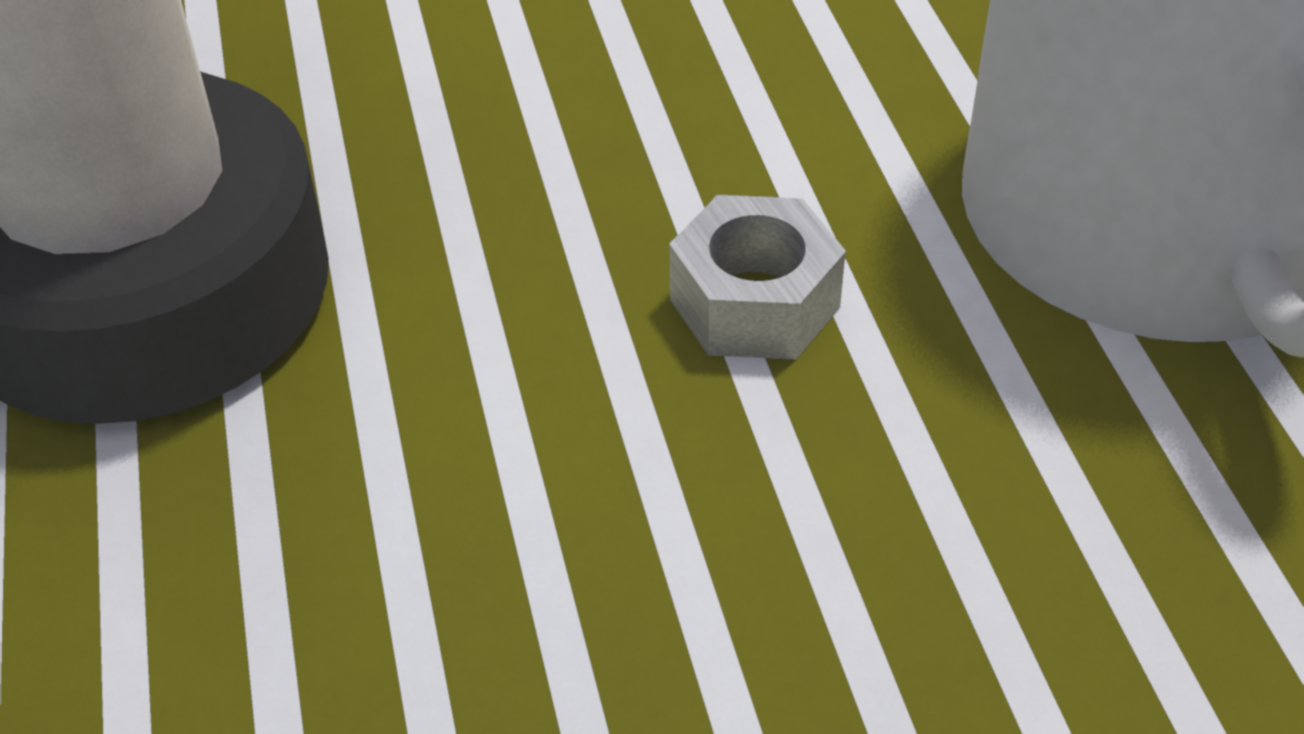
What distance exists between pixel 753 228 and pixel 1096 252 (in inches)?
2.83

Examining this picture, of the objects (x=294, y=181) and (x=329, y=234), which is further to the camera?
(x=329, y=234)

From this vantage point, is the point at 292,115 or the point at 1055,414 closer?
the point at 1055,414

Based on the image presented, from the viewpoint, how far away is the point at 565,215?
0.38 m

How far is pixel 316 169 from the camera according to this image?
39.3 cm

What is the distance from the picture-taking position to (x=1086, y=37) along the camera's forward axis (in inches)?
12.29

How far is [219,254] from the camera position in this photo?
32.3 centimetres

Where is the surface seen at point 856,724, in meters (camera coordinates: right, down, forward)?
(0.036, 0.063, 0.290)

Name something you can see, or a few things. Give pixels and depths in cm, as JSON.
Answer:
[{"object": "nut", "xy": [762, 249], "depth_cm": 36.2}]

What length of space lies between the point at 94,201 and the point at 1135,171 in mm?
201

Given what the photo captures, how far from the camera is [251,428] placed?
339 mm

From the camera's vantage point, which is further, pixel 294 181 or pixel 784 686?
pixel 294 181

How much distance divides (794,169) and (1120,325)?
0.279ft

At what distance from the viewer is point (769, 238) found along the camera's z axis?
0.36 meters

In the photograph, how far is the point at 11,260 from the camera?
0.32 meters

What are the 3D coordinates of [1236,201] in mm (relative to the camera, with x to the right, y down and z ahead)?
(114, -32, 322)

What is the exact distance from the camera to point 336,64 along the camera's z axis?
421 mm

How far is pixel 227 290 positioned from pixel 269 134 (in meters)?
0.04
